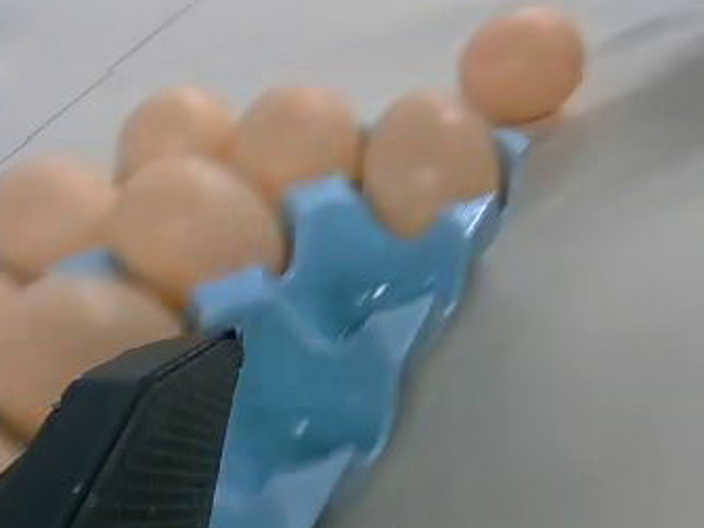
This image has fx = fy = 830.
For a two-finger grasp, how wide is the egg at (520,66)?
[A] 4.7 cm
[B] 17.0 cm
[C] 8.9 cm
A
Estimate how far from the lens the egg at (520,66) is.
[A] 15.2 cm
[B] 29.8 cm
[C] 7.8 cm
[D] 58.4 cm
B
